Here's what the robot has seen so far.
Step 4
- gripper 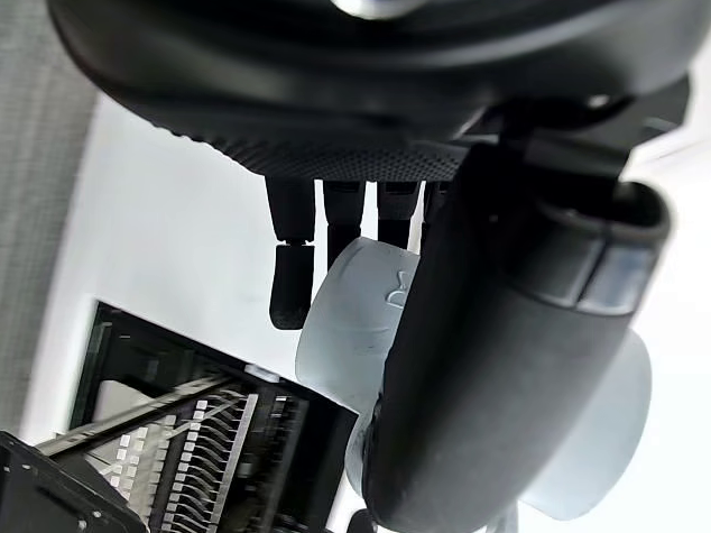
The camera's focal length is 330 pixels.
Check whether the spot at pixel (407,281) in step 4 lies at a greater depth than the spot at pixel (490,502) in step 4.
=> Yes.
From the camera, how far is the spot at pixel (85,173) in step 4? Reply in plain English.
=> It's roughly 735 mm from the lens.
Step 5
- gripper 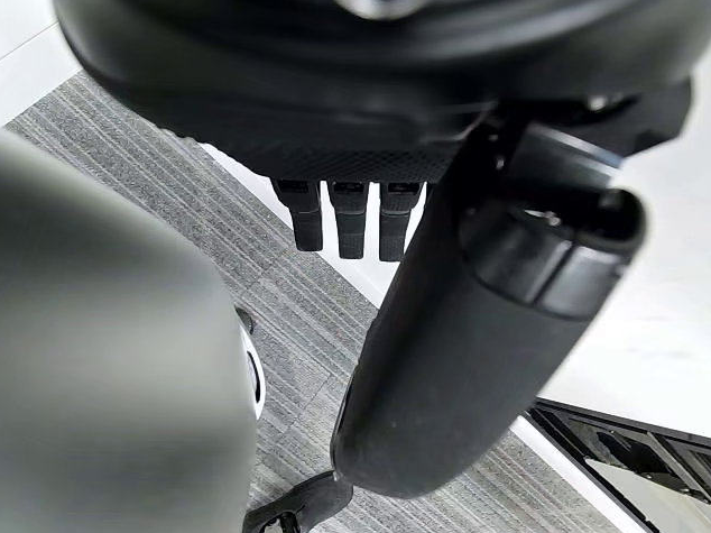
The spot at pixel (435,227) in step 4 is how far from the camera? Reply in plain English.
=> 51 mm or so.
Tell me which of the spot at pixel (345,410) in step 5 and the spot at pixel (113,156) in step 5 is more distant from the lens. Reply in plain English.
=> I think the spot at pixel (113,156) in step 5.
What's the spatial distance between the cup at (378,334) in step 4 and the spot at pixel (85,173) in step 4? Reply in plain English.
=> About 876 mm, straight-line.
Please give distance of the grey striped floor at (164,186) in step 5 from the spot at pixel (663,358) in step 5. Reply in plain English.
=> ~679 mm
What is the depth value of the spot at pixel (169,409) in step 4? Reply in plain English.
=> It's 497 mm away.
